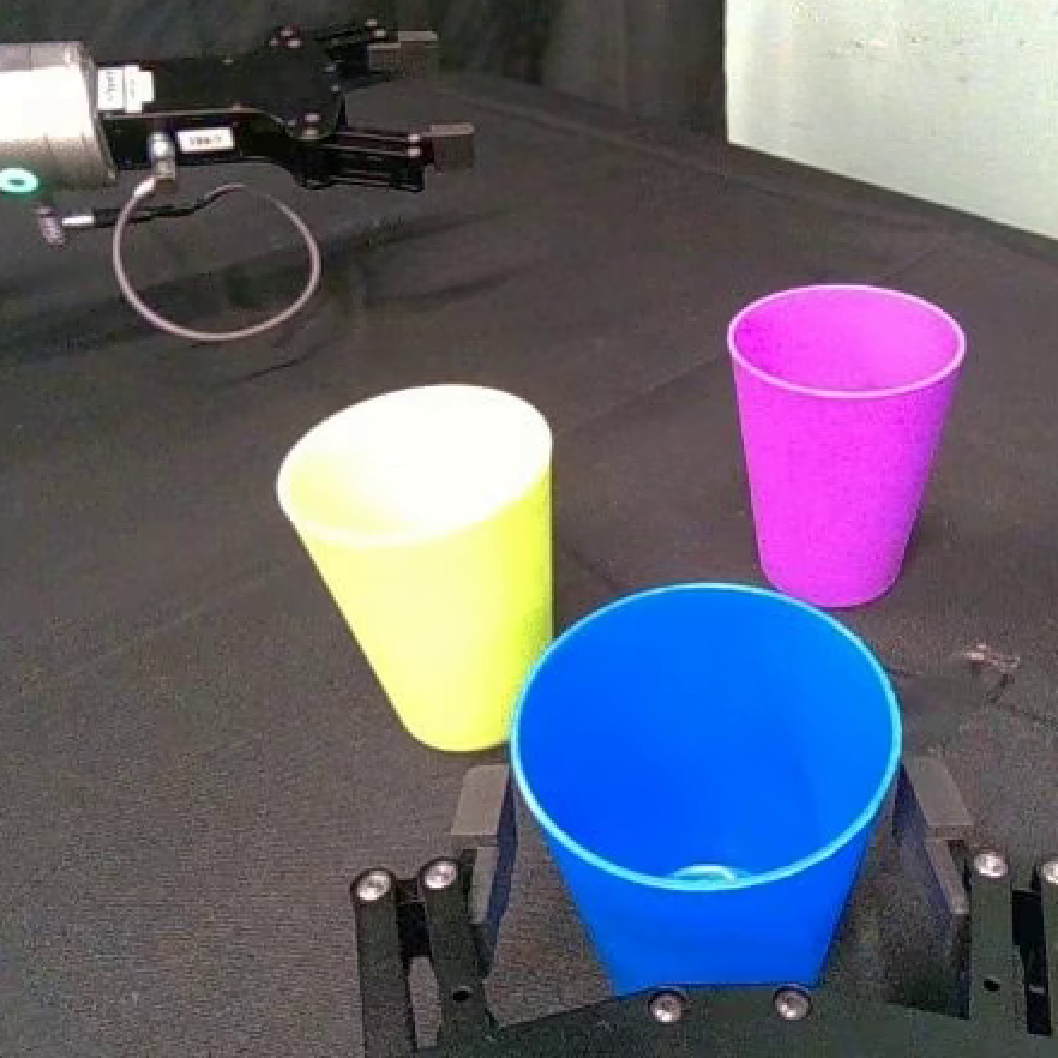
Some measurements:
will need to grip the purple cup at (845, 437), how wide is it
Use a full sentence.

Measured across, the purple cup at (845, 437) comes to 2.1 in.

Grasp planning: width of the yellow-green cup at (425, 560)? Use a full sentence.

The width of the yellow-green cup at (425, 560) is 2.1 in.

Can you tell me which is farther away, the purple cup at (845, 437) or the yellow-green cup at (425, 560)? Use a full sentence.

Depth comparison of the purple cup at (845, 437) and the yellow-green cup at (425, 560): the farther is the purple cup.

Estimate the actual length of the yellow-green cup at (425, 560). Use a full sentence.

Tip to tip, the yellow-green cup at (425, 560) measures about 3.7 in.

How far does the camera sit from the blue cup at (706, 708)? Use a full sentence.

From where the picture was taken, the blue cup at (706, 708) is about 7.3 in away.

